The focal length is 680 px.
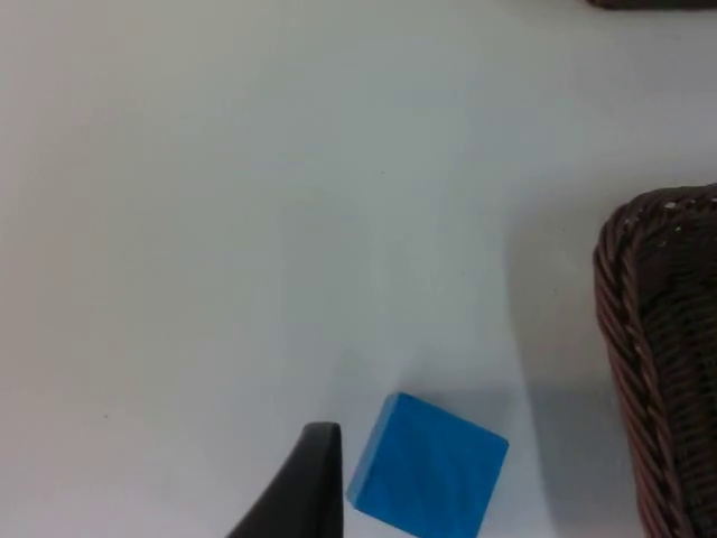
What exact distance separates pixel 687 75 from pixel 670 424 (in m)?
0.192

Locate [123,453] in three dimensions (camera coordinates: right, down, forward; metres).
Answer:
(-0.107, 0.077, 0.309)

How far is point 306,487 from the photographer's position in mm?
94

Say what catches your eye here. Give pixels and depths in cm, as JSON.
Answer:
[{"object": "blue cube", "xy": [427, 470], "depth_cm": 27.2}]

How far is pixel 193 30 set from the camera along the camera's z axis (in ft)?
1.191

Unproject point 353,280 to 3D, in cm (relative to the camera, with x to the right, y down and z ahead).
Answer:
(-0.5, 0.0, 33.8)

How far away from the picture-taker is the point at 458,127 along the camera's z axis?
1.190 ft

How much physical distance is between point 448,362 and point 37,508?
195 millimetres

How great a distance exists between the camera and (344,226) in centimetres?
34.4

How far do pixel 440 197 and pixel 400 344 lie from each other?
79mm

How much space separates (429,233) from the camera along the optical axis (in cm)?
34.7

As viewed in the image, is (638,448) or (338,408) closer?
(638,448)

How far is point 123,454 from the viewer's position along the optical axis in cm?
30.9

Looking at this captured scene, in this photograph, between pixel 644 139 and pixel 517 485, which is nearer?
pixel 517 485

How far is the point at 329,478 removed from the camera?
10.0 cm

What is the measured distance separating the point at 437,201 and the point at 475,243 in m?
0.029

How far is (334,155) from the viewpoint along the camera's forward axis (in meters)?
0.353

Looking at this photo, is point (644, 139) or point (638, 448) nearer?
point (638, 448)
